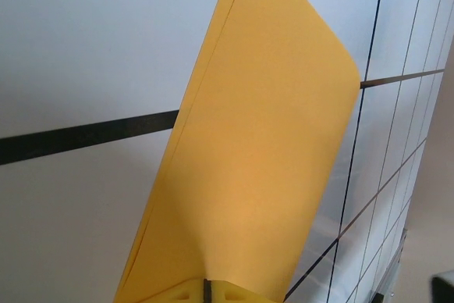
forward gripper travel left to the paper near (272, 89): 3.5 centimeters
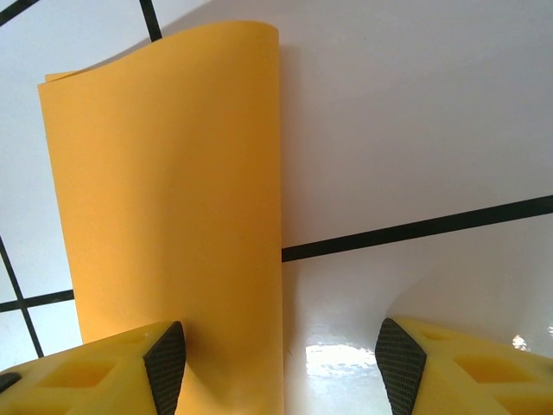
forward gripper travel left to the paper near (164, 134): 2.7 centimeters
